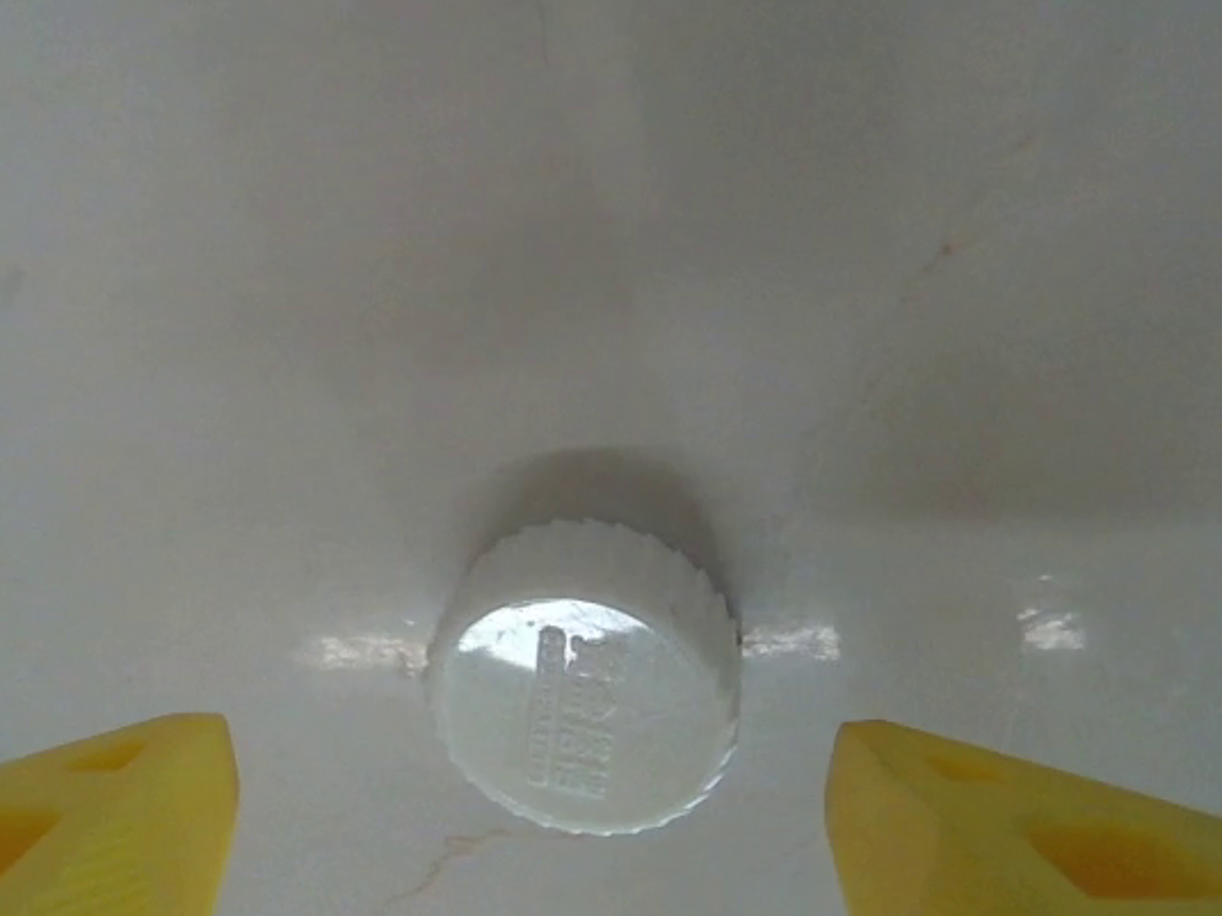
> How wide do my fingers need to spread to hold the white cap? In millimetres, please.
Maybe 40 millimeters.
